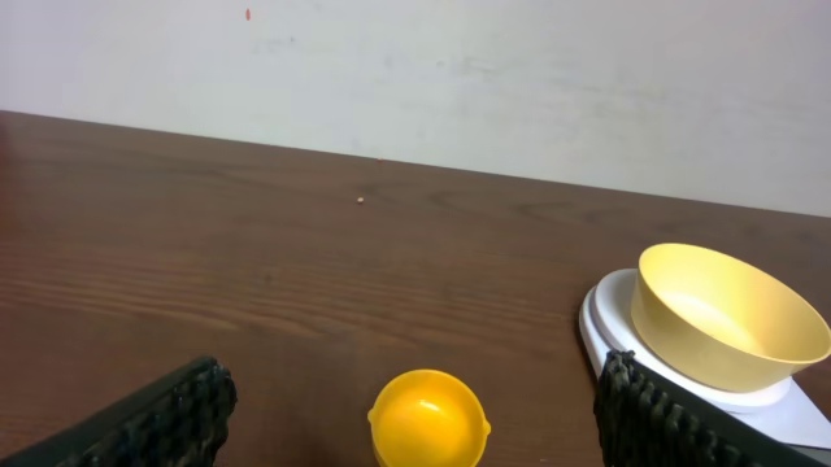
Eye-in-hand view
* **jaw tip to the yellow scoop seen at (431, 427) distance:** 7.2 inches
